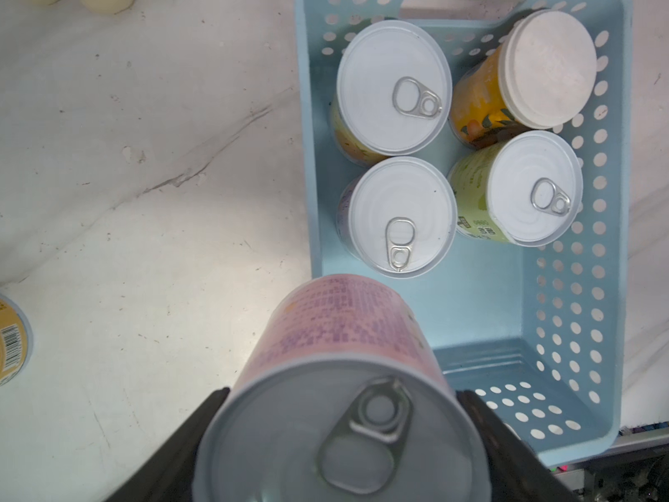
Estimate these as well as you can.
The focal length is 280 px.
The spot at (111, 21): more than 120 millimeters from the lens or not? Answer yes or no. Yes
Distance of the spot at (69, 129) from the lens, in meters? Its depth is about 0.216 meters.
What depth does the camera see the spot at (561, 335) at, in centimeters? 22.8 centimeters, roughly.
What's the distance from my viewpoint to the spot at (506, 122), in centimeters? Somewhere near 19.1 centimeters.
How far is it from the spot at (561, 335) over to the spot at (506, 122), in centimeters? Best guess: 17.0 centimeters.
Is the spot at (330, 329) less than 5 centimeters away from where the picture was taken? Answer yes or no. No
